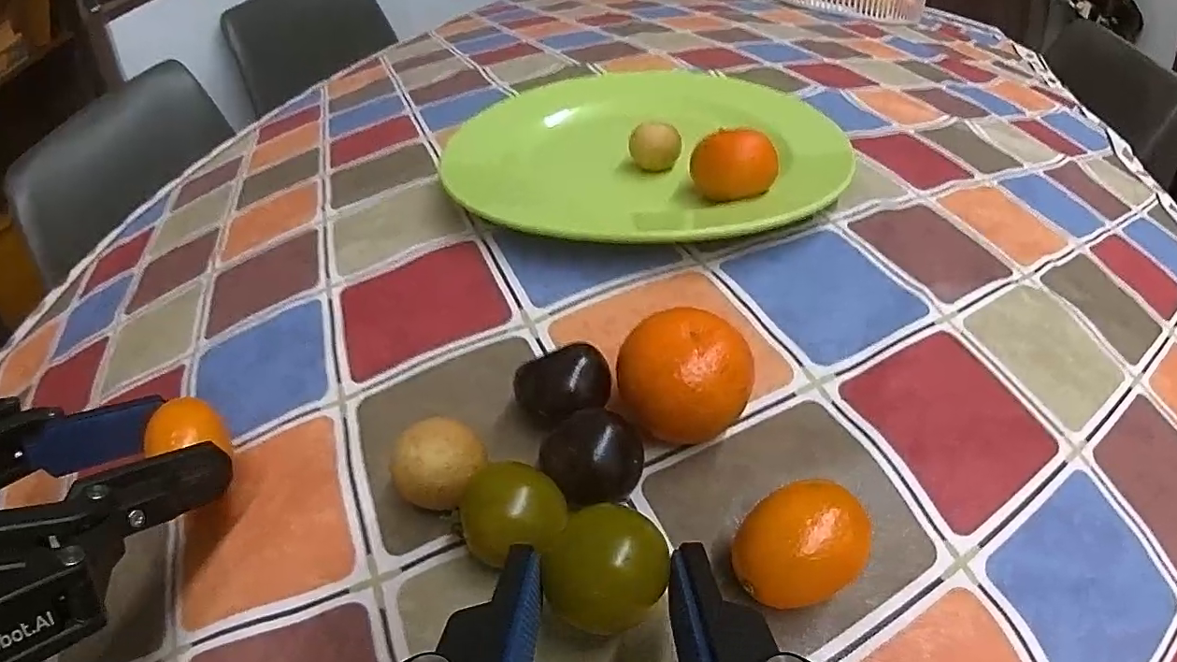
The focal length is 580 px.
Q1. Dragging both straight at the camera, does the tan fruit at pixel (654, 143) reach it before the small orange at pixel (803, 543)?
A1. no

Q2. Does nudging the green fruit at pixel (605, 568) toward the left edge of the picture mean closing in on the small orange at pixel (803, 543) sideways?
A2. no

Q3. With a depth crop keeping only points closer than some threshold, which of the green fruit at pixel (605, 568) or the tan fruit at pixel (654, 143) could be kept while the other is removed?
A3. the green fruit

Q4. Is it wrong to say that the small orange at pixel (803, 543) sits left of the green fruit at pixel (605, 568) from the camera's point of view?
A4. yes

